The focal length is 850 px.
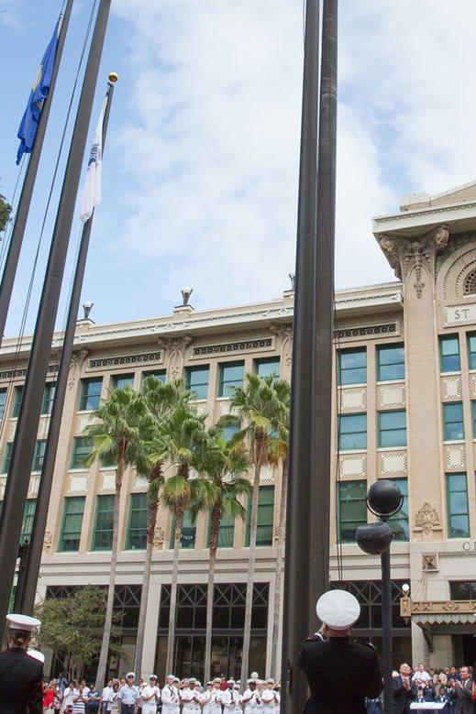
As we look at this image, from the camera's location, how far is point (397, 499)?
1639 centimetres

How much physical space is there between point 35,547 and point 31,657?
461cm

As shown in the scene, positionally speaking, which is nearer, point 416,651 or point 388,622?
point 388,622

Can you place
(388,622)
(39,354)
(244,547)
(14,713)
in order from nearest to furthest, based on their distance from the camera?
(14,713) < (39,354) < (388,622) < (244,547)

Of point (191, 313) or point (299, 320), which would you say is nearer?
point (299, 320)

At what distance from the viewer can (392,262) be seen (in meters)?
45.2

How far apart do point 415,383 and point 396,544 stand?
788cm

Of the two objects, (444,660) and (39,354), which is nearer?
(39,354)

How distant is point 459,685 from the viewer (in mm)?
20254

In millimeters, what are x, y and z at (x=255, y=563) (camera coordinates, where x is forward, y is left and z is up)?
(42648, -946, -10063)

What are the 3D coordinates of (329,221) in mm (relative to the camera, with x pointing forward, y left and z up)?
(7820, -857, 1265)

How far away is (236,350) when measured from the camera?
48.0 m

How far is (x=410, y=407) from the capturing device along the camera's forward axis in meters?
41.7

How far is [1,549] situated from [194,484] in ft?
104

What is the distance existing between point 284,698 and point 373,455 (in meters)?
36.3

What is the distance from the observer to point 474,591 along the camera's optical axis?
37423 millimetres

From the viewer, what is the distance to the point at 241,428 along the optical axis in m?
44.4

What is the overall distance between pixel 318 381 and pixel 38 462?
46.8m

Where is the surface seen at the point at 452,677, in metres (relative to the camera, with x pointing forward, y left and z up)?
(26.85, -6.76, -10.03)

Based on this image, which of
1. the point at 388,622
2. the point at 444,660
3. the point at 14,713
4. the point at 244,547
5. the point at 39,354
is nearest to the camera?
the point at 14,713

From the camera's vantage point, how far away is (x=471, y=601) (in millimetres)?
36872

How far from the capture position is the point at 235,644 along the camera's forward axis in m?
42.2

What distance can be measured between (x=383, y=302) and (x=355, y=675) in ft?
128
